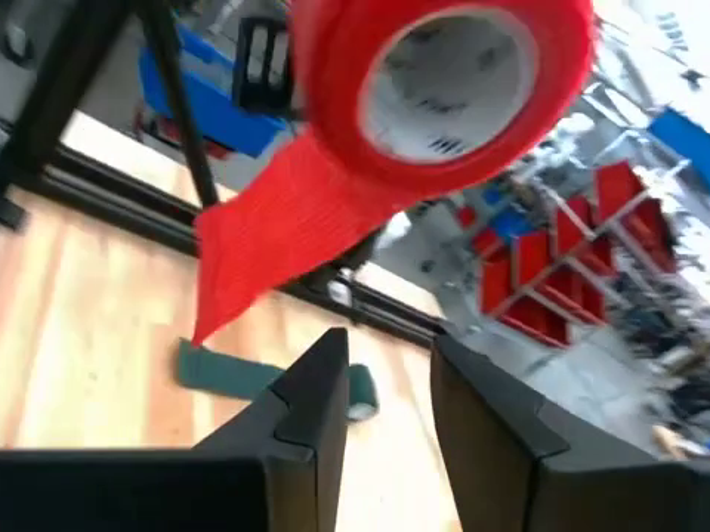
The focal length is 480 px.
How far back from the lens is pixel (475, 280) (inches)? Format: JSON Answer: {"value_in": 139.2}
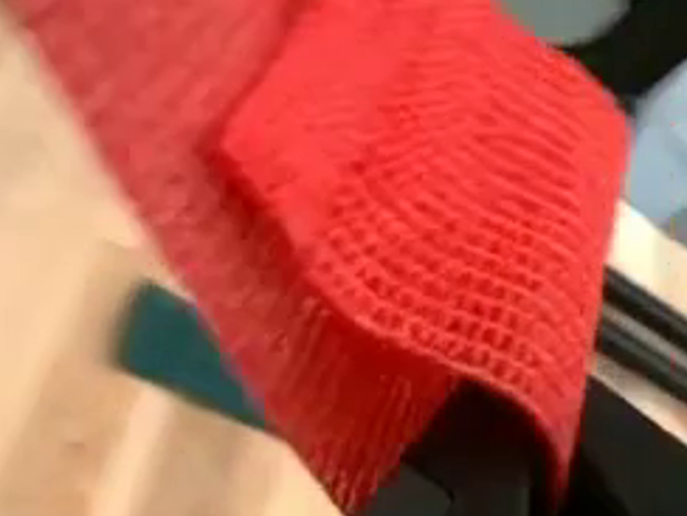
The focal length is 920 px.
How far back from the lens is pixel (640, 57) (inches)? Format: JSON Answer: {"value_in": 19.7}
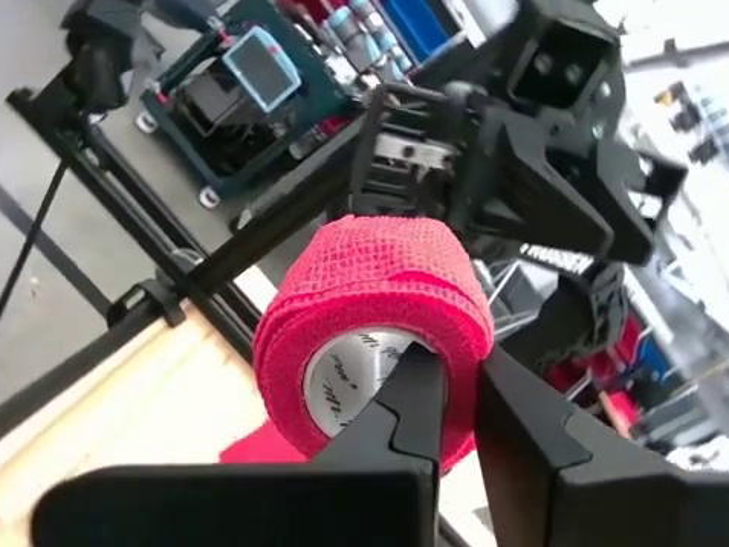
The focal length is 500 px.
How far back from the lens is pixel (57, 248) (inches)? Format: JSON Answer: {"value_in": 63.7}
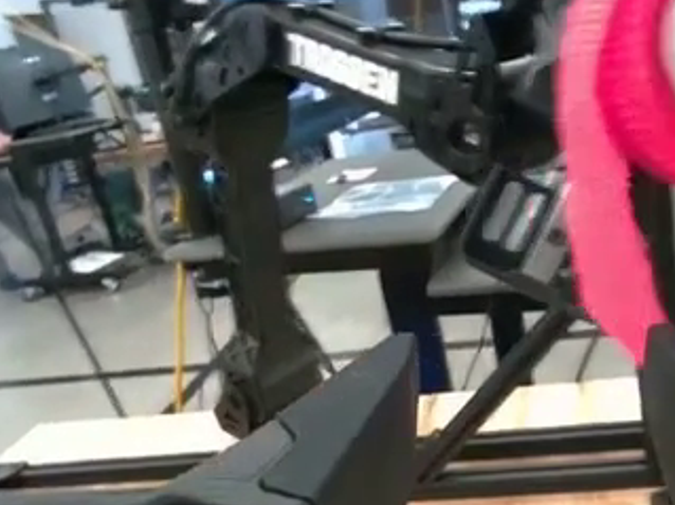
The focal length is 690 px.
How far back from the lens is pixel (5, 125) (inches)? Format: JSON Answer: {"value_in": 159.0}
